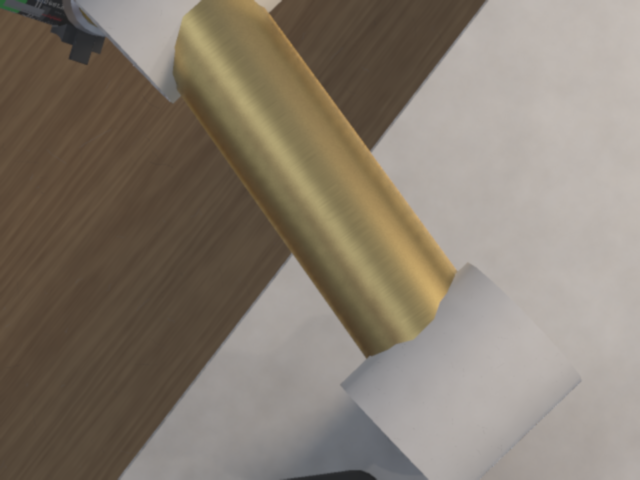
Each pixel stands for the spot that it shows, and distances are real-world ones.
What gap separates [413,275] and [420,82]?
131.5 centimetres

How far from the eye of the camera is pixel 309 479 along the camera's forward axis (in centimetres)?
181.1

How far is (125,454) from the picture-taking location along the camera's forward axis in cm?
249.6

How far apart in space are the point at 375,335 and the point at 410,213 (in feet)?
0.269

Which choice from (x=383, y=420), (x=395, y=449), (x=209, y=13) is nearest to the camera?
(x=383, y=420)

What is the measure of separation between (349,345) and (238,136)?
590 millimetres

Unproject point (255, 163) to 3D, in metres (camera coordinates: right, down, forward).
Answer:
(-0.040, -0.047, 1.258)

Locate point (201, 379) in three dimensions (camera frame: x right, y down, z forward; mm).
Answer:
(-106, 124, 1824)

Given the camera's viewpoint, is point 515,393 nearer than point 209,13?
Yes

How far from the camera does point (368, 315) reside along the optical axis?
1222 mm

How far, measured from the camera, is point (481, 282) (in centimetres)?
120.4

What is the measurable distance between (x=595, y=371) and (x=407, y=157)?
0.834 ft

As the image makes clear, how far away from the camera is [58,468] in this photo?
8.187ft

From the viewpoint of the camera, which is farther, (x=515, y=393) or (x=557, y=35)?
(x=557, y=35)

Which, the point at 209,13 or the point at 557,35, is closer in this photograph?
the point at 209,13

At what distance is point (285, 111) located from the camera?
1254mm

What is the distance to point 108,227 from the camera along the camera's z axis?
2507mm

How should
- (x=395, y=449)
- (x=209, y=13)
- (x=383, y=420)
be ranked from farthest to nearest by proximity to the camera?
(x=395, y=449) > (x=209, y=13) > (x=383, y=420)

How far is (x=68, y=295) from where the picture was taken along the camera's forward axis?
2504mm

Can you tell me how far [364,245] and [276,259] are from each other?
1.283 m

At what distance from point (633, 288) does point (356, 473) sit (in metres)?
0.297

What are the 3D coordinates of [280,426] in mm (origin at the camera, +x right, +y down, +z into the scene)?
(-35, 166, 1823)

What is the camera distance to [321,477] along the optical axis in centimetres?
181.1
